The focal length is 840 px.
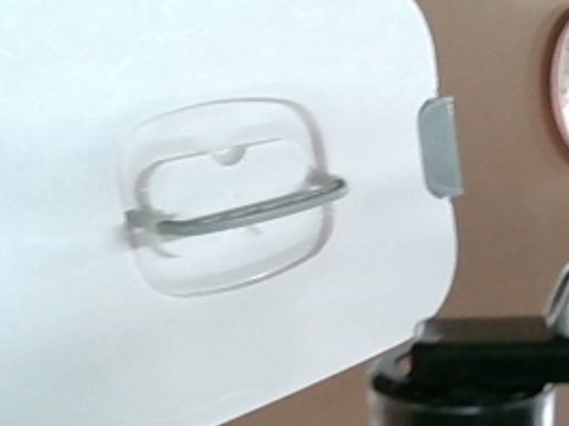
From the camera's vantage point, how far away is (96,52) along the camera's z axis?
16.40 inches

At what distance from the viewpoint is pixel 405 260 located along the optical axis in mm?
530

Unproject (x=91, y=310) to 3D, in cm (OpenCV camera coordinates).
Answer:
(-8.8, 4.7, 41.8)

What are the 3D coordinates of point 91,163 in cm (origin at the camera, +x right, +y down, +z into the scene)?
(-8.7, -2.2, 41.6)

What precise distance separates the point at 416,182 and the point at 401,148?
0.025 metres

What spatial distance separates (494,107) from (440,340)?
24.56 inches

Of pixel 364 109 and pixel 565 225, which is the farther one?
pixel 565 225

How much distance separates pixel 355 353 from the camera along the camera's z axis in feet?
1.680

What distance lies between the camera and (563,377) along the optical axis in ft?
0.676

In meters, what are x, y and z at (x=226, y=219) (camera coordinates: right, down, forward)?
(-0.026, 0.004, 0.413)

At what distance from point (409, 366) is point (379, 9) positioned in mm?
340

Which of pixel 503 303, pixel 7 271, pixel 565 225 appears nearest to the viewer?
pixel 7 271

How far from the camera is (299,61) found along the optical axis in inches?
18.98

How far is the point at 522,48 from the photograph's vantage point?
817 mm

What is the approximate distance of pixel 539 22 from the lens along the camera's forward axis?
2.728 ft

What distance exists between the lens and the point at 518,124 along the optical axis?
0.817 metres

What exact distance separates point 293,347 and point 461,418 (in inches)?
11.61

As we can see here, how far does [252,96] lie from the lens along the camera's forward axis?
46.5 centimetres

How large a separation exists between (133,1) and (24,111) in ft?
0.246

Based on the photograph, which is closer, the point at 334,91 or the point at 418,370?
the point at 418,370

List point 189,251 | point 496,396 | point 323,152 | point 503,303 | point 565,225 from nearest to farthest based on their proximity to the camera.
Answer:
point 496,396
point 189,251
point 323,152
point 503,303
point 565,225

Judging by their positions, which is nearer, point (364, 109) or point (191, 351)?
point (191, 351)

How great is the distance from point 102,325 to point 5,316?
4.4 centimetres
